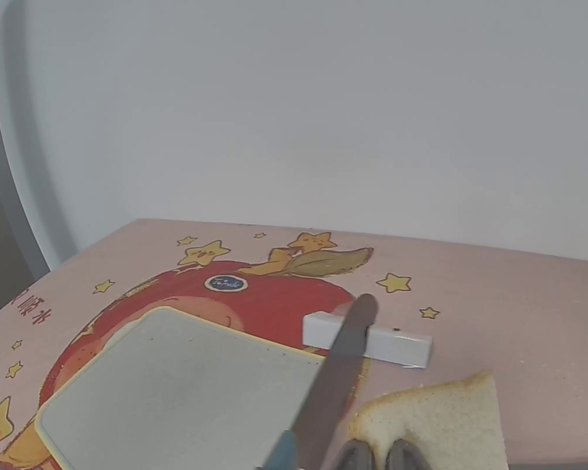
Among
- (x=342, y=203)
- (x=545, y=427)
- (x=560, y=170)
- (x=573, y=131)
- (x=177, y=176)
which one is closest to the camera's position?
(x=545, y=427)

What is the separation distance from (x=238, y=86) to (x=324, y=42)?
0.156 meters

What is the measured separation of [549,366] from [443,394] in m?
0.211

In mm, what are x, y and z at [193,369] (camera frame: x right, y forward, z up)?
(-98, 268, -120)

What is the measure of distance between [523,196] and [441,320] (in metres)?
0.230

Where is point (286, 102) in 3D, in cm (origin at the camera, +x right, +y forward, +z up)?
(-1.7, 45.5, 20.0)

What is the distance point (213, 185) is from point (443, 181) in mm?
406

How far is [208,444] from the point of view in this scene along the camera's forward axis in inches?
7.64

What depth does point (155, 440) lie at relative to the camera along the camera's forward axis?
0.666 feet

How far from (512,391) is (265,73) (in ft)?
1.673

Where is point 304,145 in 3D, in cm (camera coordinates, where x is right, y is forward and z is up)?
(1.3, 47.0, 13.7)

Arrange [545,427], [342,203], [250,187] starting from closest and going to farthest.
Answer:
[545,427], [342,203], [250,187]

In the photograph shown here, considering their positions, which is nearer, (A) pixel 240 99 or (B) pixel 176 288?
(B) pixel 176 288

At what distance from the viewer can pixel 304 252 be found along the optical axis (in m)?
0.450

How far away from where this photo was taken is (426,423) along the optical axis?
7.4 cm

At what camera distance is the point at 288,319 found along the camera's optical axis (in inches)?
12.43

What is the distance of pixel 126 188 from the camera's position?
2.363 feet

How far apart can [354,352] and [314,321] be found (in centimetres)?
5.8

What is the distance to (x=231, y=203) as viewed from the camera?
583 mm

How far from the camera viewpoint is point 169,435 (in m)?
0.206

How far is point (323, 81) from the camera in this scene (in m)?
0.417

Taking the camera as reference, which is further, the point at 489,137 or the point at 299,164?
the point at 299,164

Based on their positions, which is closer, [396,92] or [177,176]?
[396,92]
